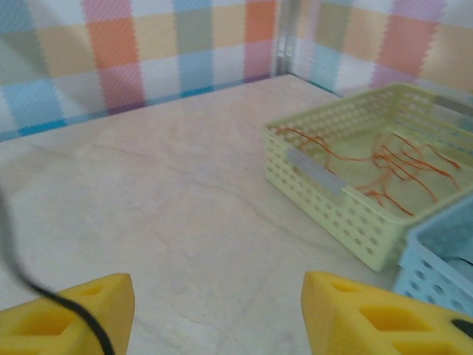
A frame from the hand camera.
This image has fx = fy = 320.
Counting only the direction the gripper points, the green basket at <336, 192> is ahead of the jaw tips by 201 mm.
The arm's lateral step to align the jaws with the green basket at <336, 192> is 119 mm right.
